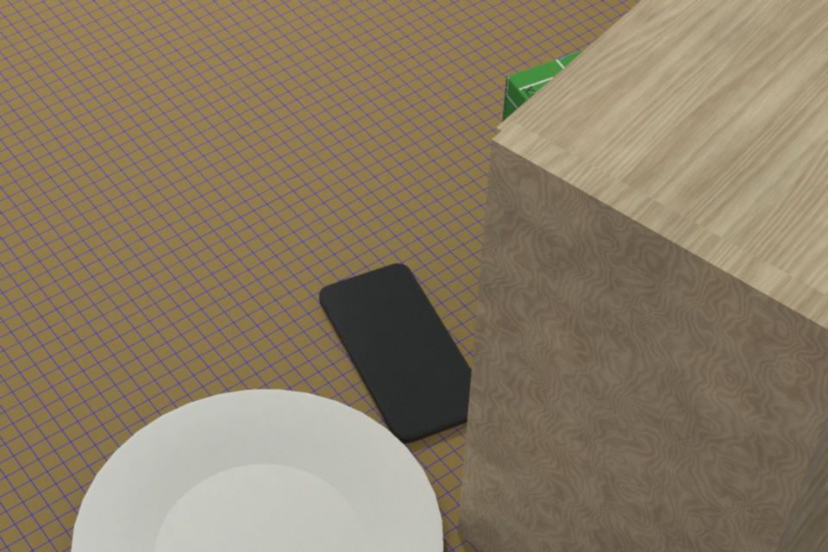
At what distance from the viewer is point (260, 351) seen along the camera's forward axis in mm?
1097

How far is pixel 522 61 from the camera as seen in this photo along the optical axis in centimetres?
130.3

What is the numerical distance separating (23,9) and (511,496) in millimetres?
655

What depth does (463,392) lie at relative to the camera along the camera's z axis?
42.02 inches

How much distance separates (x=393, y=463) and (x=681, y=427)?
0.280 m

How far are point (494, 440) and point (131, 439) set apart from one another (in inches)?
10.03

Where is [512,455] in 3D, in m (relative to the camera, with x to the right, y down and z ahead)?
(0.056, 0.102, 0.904)

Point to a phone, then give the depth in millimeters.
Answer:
[400,351], 1089 millimeters

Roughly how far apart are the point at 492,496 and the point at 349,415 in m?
0.134

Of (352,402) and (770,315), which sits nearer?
(770,315)

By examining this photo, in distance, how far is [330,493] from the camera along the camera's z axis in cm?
101.7

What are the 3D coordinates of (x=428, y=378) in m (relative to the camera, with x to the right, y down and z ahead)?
(0.010, 0.069, 1.075)

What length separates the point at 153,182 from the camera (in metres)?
1.201

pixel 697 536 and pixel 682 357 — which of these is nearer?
pixel 682 357

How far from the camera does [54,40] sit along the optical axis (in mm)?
1305

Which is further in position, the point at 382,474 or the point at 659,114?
the point at 382,474

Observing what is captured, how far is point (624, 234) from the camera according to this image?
723 mm

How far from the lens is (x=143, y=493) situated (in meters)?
1.005
